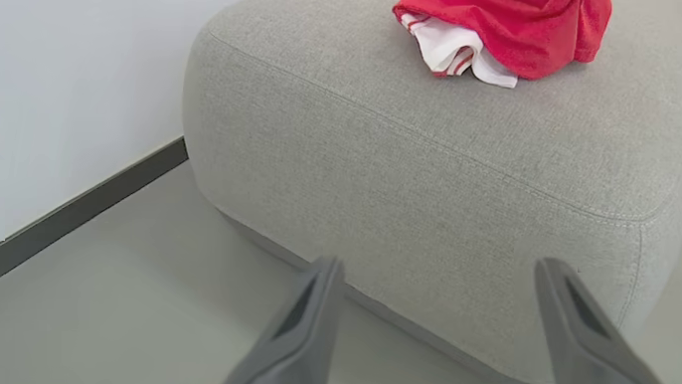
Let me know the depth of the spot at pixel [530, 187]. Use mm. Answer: Estimated at 386 mm.
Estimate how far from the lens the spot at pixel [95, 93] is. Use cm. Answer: Roughly 73.9 cm.
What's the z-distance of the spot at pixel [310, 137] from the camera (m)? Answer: Around 0.497 m.
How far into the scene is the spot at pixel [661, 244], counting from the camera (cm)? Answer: 37.6 cm, roughly.
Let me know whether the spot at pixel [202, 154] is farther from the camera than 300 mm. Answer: yes
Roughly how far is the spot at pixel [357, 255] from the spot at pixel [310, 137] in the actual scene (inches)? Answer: My estimate is 5.4 in.
